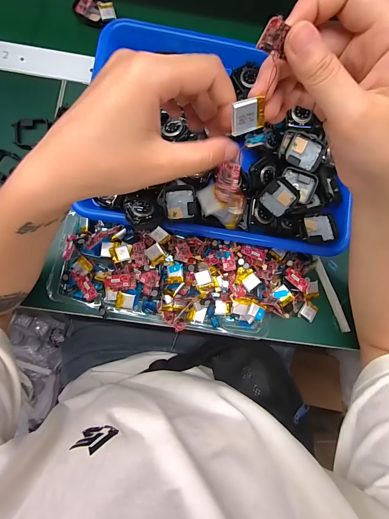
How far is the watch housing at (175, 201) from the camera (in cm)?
32.0
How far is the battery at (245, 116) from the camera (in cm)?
17.1
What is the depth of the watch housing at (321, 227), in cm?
33.2
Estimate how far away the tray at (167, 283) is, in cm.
33.5
